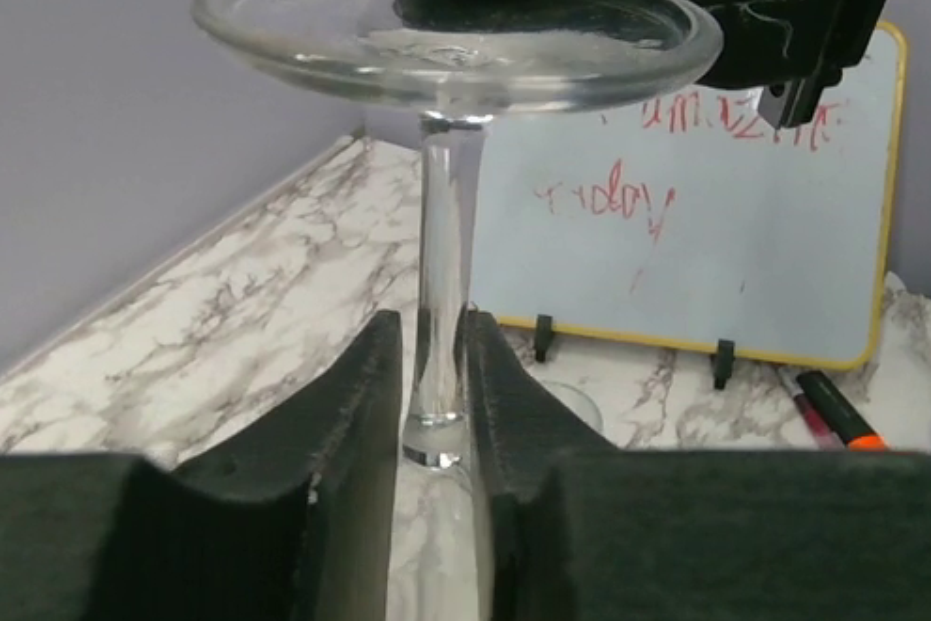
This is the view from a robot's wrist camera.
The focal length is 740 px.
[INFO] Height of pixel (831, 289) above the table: 3.0 inches
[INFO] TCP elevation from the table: 14.5 inches
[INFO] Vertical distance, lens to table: 18.6 inches
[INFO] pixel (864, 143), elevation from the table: 6.6 inches
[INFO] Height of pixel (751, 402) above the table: 0.0 inches
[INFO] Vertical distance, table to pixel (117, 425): 0.0 inches
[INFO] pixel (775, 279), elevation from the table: 3.0 inches
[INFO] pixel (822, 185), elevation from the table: 5.5 inches
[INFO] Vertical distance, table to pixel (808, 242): 4.0 inches
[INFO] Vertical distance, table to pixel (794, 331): 1.8 inches
